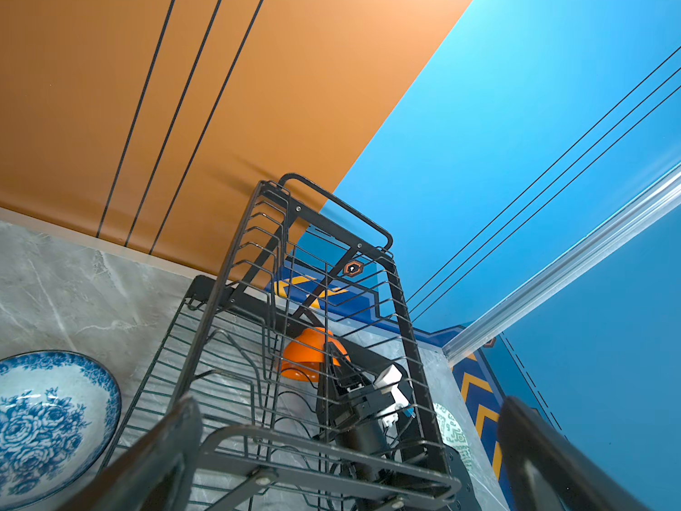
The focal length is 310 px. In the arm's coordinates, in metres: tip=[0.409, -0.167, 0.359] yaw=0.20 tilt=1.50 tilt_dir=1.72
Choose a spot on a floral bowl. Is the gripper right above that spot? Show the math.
Floral bowl: pixel (17, 431)
Spot straight below the gripper: below the picture
Gap right in the picture ≈ -0.120 m
Gap up in the picture ≈ 0.101 m
Picture right, in the arm's axes = (cos(yaw), sin(yaw)) = (cos(0.20), sin(0.20)) = (0.980, 0.199)
Picture up, in the arm's axes = (-sin(yaw), cos(yaw)) = (-0.199, 0.980)
Move = gap right × picture right + gap up × picture up = -0.120 × (0.980, 0.199) + 0.101 × (-0.199, 0.980) = (-0.138, 0.075) m
New position = tip + move = (0.409, -0.167) + (-0.138, 0.075) = (0.271, -0.092) m
Length of the move = √((-0.138)² + 0.075²) = 0.157 m
Lined up (within 0.02 m)? 0.157 ≥ 0.02, so no
